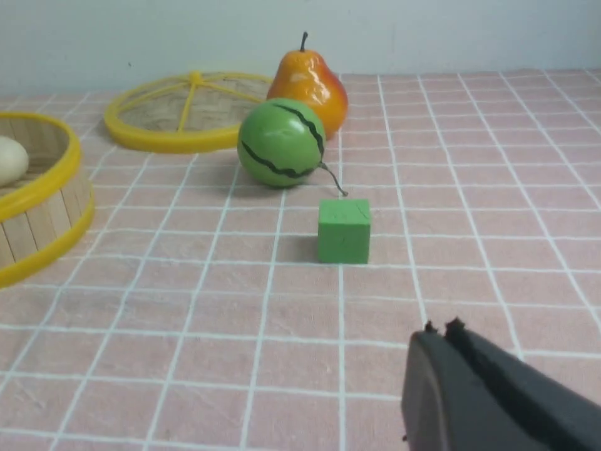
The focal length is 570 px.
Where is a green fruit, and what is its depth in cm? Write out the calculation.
Location: (283, 136)
Opposite edges: (277, 187), (285, 98)
Span in pixels = √((285 - 277)² + (187 - 98)²) = 89 px
Physical span ≈ 7.6 cm
Distance from the camera = focal length · physical span / span in pixels = 570 · 7.6 / 89 = 48.7 cm
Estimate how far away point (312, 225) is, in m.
0.454
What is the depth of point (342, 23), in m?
0.721
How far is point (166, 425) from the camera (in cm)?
30.0
